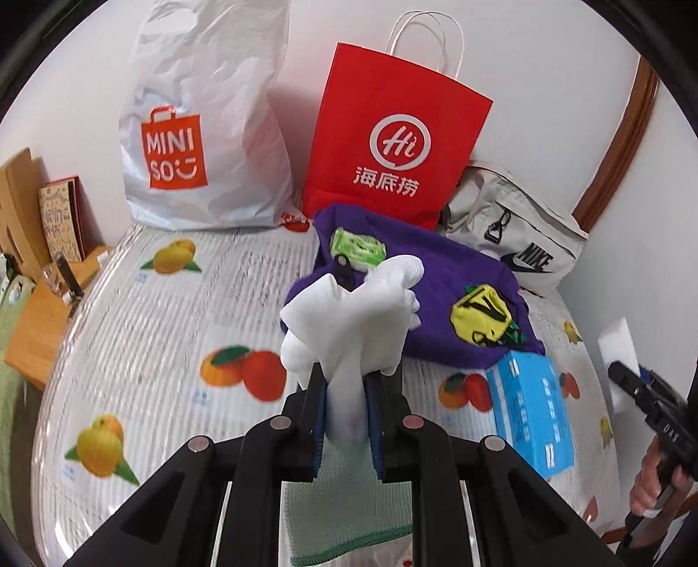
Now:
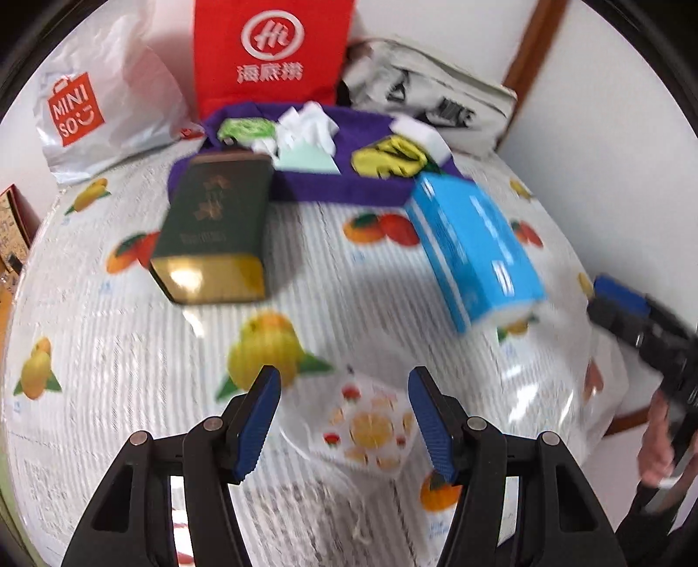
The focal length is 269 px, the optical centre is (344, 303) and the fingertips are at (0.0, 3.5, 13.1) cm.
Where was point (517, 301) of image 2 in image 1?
[553, 471]
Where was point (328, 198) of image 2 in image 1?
[430, 357]
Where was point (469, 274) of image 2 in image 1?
[527, 451]
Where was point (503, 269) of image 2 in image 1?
[551, 447]
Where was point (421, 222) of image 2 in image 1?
[498, 389]
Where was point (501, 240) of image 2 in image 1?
[555, 419]
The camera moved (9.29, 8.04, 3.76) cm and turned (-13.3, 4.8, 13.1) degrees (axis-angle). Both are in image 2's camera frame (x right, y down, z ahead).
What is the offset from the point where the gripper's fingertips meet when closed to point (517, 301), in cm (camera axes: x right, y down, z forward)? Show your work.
Same point in image 1: (553, 471)
Lens distortion: too large to triangulate
Depth by eye ≈ 18.3 cm
Right of the camera ≈ 13.8 cm
Down from the camera ≈ -0.1 cm
Offset = (right, down, depth) - fingertips = (13.8, -0.1, 18.3) - (0.0, 3.5, 13.1) = (13.8, -3.6, 5.2) cm
Would closing now pinch that exact spot? no
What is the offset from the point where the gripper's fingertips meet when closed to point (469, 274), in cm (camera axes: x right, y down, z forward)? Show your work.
Same point in image 1: (527, 451)
Lens distortion: too large to triangulate
Depth by eye ≈ 19.9 cm
Right of the camera ≈ 10.0 cm
Down from the camera ≈ -2.3 cm
Offset = (right, down, depth) - fingertips = (10.0, -2.3, 19.9) - (0.0, 3.5, 13.1) = (10.0, -5.8, 6.8) cm
Would closing now pinch that exact spot? no
